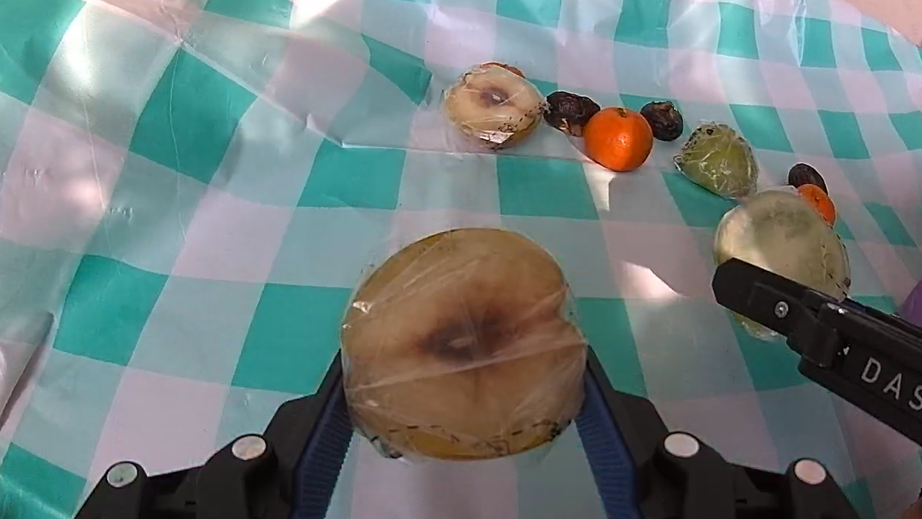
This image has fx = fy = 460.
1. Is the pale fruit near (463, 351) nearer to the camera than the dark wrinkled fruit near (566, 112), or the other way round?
the pale fruit
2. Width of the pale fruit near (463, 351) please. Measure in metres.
~0.058 metres
